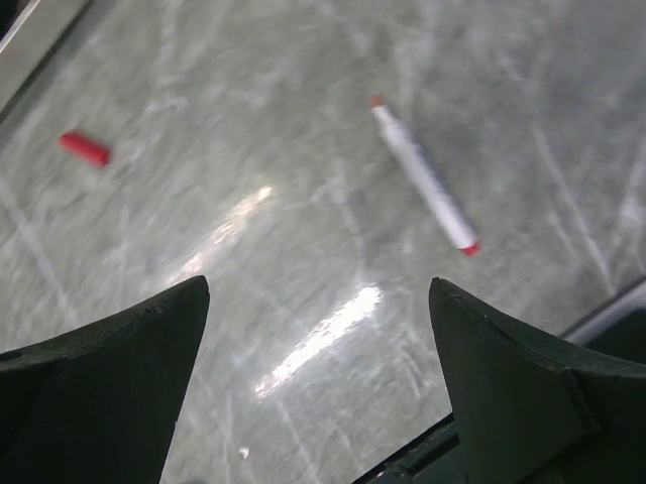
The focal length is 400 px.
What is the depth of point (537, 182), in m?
0.236
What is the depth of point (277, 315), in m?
0.279
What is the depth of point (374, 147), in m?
0.245
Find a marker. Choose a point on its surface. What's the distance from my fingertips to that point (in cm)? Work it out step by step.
Where the fingertips would meet: pixel (316, 289), depth ≈ 14.9 cm
Marker: pixel (409, 153), depth ≈ 23.8 cm
Forward = object depth − fingertip depth = 23.8 − 14.9 = 8.9 cm
Right of the fingertips ≈ 5.2 cm
Down from the fingertips ≈ -7.0 cm
Straight-line distance = √(forward² + right² + down²) = √(8.9² + 5.2² + (-7.0)²) = 12.5 cm
